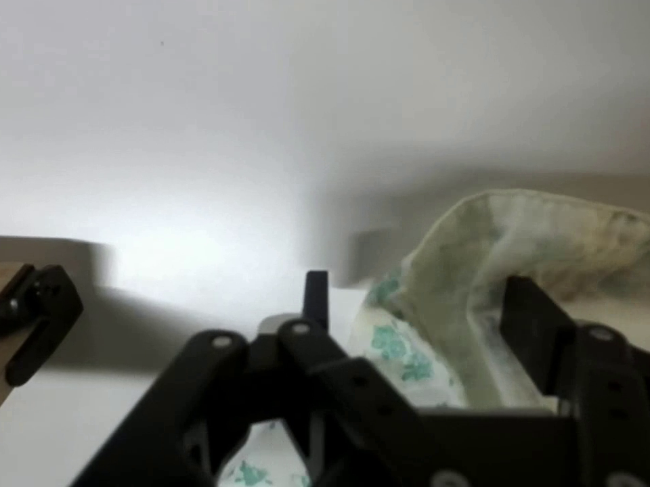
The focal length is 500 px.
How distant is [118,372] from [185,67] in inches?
5.10

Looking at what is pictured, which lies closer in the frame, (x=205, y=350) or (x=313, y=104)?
(x=205, y=350)

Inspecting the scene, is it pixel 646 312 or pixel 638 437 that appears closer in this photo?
pixel 638 437

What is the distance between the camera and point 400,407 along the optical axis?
0.09m

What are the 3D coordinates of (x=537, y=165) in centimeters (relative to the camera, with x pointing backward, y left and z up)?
(-17.7, -7.6, 2.8)

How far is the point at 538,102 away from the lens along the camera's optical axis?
17.1 cm

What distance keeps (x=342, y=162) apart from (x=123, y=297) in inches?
4.16

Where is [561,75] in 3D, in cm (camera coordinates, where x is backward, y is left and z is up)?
(-16.9, -8.0, 5.7)

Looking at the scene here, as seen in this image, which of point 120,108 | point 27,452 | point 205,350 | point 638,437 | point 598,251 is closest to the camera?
point 638,437

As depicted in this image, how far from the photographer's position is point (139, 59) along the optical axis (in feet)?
0.59

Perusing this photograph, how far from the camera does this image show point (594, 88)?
16.9cm

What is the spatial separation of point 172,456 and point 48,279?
0.13m

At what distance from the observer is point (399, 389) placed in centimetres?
17.5

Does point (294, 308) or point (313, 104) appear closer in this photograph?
point (313, 104)

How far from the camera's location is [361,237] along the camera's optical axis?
0.19 m

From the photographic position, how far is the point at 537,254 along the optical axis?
163mm

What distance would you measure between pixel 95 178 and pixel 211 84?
0.06 m

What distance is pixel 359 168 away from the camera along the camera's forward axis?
18.3cm

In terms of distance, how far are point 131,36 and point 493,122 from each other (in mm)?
132

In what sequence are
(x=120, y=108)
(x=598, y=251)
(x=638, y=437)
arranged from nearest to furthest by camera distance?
(x=638, y=437) → (x=598, y=251) → (x=120, y=108)

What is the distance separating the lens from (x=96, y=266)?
0.20 m

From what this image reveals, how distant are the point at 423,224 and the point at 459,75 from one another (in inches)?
2.12

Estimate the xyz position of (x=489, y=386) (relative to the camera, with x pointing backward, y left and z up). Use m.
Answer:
(-0.168, -0.056, -0.049)
